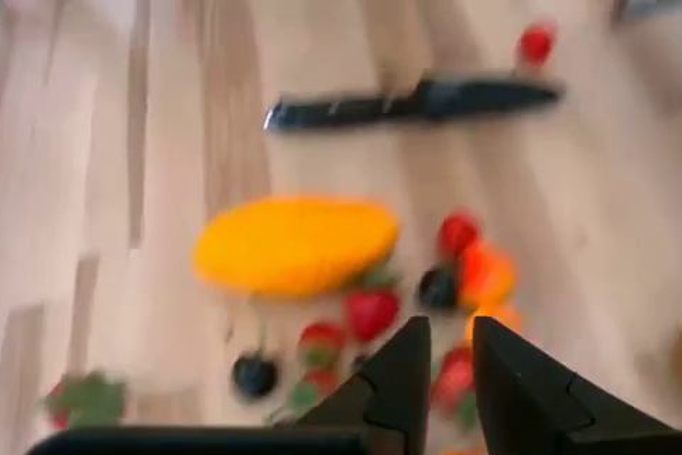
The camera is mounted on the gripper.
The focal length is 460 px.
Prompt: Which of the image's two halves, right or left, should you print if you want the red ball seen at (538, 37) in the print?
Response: right

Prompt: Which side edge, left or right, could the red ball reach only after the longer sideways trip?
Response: left

